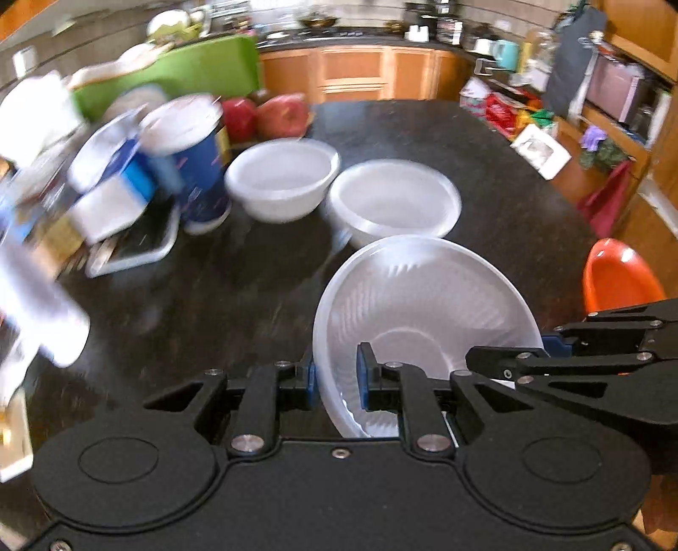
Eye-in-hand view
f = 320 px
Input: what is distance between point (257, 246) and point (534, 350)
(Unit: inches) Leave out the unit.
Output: 11.3
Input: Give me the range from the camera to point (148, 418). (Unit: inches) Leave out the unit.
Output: 2.4
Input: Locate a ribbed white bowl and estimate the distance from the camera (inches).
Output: (424, 314), 7.5 in
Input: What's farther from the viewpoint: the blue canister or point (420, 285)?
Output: blue canister
